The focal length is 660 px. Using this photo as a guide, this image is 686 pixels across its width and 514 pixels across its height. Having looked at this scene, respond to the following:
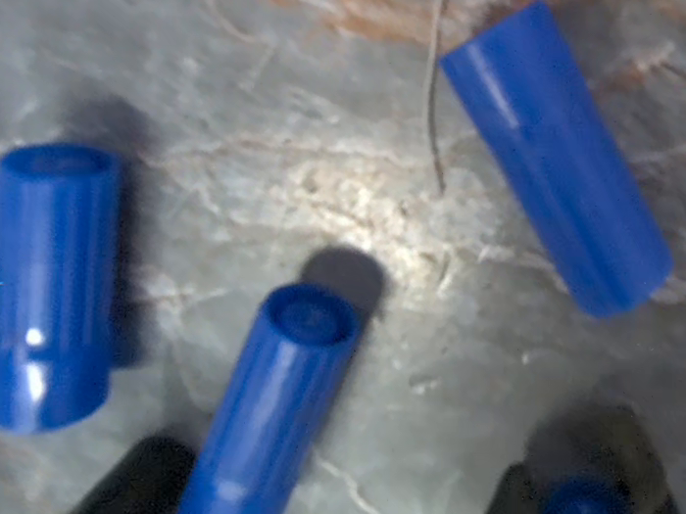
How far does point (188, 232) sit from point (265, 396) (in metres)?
0.03

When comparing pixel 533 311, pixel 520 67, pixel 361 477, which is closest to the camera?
pixel 520 67

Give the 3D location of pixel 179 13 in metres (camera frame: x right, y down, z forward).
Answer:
(-0.020, -0.030, 0.094)

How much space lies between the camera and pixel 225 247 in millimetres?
105

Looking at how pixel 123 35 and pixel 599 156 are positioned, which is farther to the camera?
pixel 123 35

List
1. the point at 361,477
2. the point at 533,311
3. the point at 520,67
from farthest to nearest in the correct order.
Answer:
the point at 361,477 → the point at 533,311 → the point at 520,67

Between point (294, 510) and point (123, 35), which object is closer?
point (123, 35)

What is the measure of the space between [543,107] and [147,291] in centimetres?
6.7

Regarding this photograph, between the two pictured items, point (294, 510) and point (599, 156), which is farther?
point (294, 510)

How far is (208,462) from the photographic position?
10.6 cm

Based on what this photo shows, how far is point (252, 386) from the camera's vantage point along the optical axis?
0.319ft

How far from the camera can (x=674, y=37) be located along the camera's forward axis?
0.226 feet

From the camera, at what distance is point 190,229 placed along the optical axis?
0.349 ft

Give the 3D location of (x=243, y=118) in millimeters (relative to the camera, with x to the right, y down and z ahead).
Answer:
(-12, -18, 96)

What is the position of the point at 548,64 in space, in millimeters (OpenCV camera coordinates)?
(21, -19, 67)

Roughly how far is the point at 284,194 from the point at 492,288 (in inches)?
1.21

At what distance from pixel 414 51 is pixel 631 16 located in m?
0.03

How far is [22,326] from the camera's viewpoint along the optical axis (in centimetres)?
10.7

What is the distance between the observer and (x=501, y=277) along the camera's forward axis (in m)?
0.09

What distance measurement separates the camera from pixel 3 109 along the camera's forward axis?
110 mm

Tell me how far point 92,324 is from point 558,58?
7.2 centimetres

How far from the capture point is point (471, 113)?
73mm

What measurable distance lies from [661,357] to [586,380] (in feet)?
0.04
